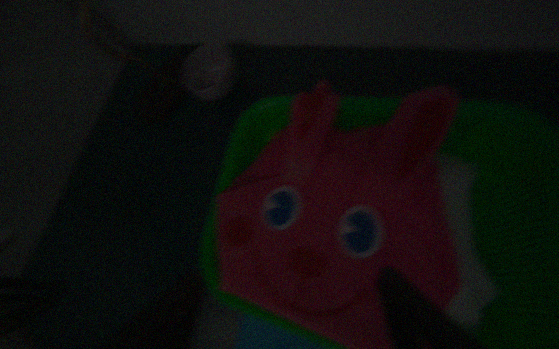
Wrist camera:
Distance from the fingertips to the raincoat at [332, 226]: 170 mm.
